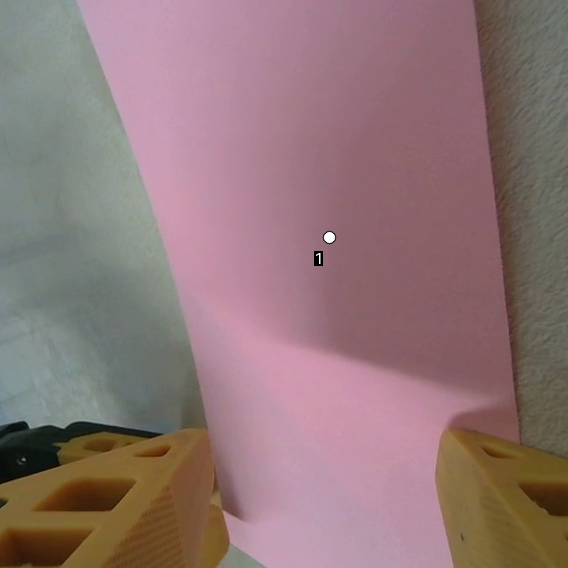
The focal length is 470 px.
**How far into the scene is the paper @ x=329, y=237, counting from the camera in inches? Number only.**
3.8

